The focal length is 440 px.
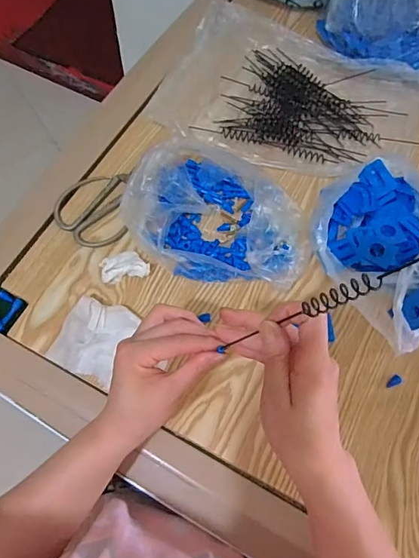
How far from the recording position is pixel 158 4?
48.93 inches

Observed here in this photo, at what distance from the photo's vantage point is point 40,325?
49.4cm

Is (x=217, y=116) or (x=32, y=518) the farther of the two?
(x=217, y=116)

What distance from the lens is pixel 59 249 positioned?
0.531 m

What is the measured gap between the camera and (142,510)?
1.527 feet

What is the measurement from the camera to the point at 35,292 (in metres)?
0.511

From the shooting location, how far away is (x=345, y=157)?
604mm

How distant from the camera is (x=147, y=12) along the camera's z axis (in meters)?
1.252

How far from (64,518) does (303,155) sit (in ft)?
1.629

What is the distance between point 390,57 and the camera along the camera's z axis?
621 millimetres

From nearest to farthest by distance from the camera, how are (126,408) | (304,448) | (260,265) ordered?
(304,448) < (126,408) < (260,265)

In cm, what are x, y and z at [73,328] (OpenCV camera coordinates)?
(-14.8, 5.4, 48.4)

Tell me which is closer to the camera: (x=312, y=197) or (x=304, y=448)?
(x=304, y=448)

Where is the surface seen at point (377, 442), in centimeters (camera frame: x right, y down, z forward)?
(17.4, 17.0, 45.6)

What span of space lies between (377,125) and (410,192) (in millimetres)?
131

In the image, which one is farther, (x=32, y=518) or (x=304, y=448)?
(x=32, y=518)

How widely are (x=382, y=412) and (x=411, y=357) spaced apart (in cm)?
7.2

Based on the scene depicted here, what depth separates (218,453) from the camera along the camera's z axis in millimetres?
449

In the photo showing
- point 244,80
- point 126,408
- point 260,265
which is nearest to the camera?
point 126,408

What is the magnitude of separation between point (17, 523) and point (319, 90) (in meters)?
0.624

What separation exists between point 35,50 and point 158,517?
212.8 cm

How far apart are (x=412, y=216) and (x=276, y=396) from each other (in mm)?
343

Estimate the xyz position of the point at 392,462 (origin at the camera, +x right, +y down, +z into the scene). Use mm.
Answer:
(187, 188, 449)
